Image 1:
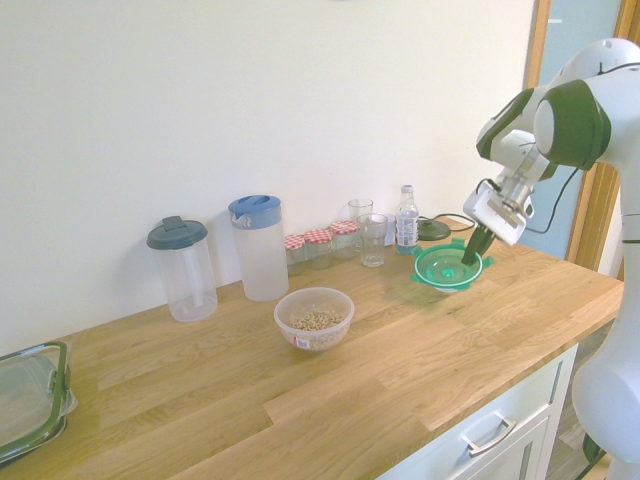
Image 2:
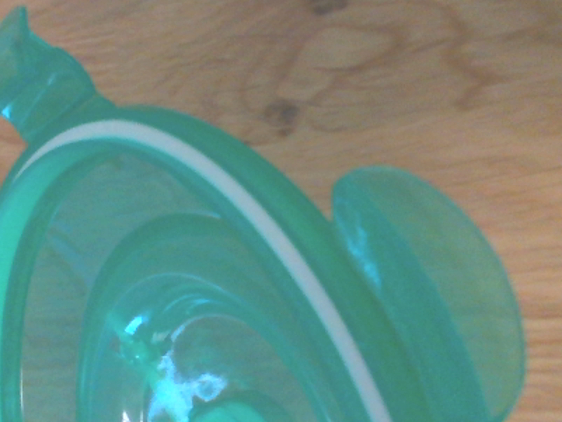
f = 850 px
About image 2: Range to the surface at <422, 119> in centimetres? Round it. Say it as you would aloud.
Twenty-three centimetres.
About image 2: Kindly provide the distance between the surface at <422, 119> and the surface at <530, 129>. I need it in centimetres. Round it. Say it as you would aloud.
Three centimetres.
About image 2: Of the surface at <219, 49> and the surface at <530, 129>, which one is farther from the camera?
The surface at <219, 49>.
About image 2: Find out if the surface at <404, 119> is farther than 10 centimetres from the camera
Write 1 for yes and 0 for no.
1
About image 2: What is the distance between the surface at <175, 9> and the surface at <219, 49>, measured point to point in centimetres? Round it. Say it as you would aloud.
Two centimetres.
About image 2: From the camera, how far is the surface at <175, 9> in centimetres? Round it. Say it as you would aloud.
Twenty-seven centimetres.
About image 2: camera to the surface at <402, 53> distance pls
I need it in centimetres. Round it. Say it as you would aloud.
Twenty-three centimetres.
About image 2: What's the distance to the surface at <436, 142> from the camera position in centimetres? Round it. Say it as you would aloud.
Twenty-three centimetres.
